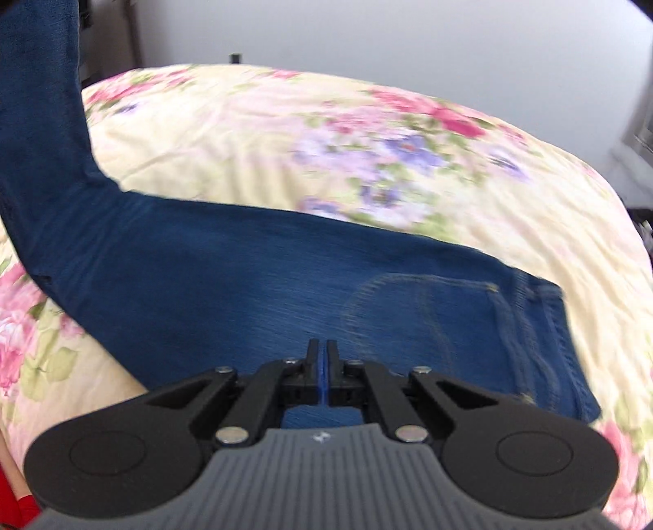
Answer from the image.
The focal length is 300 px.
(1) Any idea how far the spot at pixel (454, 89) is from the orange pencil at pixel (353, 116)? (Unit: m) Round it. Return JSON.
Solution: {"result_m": null}
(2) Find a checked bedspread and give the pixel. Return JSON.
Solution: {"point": null}
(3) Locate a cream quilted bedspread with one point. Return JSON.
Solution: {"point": [326, 135]}
